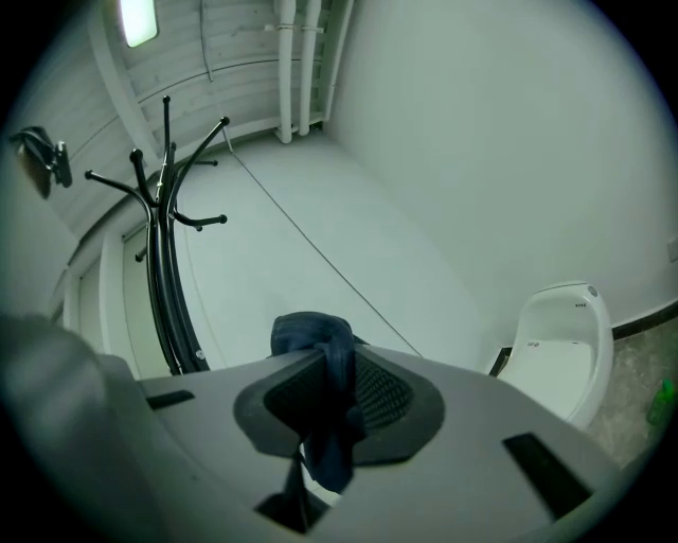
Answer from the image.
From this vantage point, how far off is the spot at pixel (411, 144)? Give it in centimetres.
Estimated at 84.2 cm.
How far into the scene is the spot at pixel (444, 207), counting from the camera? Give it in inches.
The spot at pixel (444, 207) sits about 35.4 in away.
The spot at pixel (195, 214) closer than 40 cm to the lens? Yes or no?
no
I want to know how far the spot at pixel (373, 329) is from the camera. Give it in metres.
Its depth is about 0.760 m.
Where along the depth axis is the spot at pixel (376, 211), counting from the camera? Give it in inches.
Approximately 41.9 in.
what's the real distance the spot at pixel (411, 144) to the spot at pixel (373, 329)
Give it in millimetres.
Somewhere around 1158 mm.
